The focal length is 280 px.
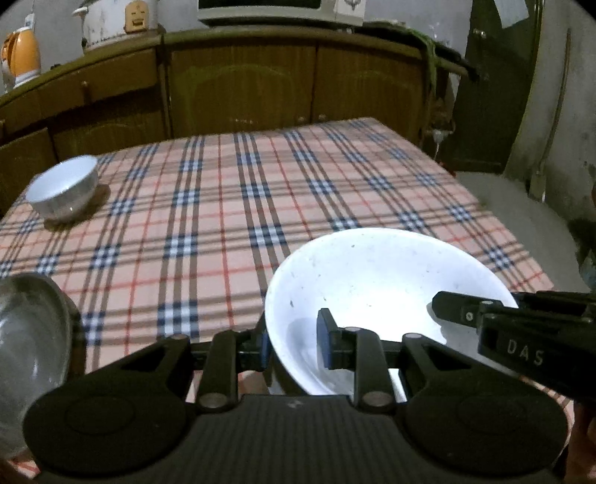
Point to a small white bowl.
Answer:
(63,190)

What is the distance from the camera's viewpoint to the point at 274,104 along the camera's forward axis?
653mm

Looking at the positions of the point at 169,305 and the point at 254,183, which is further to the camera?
the point at 254,183

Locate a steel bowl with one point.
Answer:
(29, 335)

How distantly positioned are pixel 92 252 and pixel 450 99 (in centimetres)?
169.0

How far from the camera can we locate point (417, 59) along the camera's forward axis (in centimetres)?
60.6

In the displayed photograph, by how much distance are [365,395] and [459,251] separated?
15.8 cm

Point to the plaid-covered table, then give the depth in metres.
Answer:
[242,208], 0.358 metres

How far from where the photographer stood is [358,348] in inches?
3.57

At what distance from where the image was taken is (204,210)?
1.150 feet

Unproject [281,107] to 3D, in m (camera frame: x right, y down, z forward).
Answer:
(-0.042, -0.389, 0.664)

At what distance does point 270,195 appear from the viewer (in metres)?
0.385

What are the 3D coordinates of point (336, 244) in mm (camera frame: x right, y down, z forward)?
(27, -7, 190)

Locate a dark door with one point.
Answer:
(495,75)

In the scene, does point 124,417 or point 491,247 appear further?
point 491,247

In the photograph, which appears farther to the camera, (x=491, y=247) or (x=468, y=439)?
(x=491, y=247)

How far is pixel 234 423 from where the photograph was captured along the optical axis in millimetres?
51

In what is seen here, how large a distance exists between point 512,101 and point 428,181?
5.977 feet

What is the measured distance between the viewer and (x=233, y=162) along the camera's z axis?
44.8 centimetres

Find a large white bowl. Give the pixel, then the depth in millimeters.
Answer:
(372, 282), 199 millimeters

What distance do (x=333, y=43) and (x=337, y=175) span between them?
43.1 centimetres

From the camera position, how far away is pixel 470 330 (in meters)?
0.156
